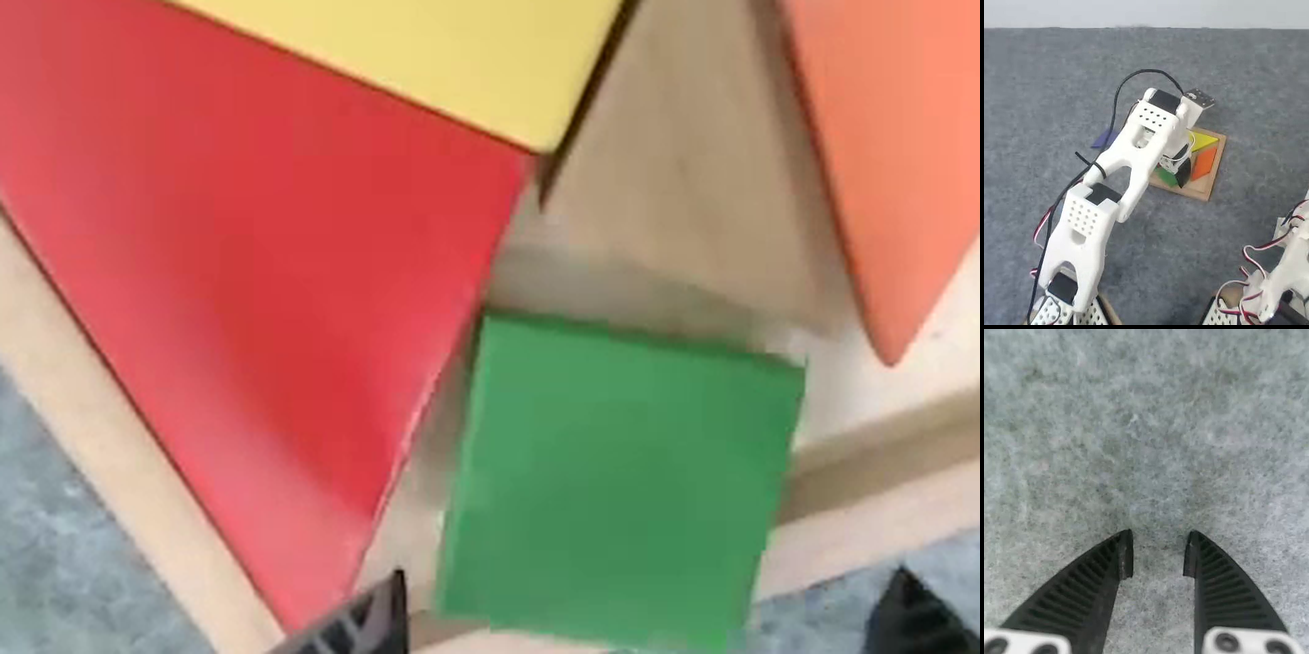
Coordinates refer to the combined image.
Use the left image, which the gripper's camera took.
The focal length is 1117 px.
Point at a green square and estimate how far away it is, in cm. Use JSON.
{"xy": [613, 484], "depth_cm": 11.8}
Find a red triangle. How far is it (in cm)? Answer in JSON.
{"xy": [207, 228], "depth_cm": 10.8}
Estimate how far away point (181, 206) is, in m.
0.106
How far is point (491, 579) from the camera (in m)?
0.122
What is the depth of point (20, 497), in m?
0.139
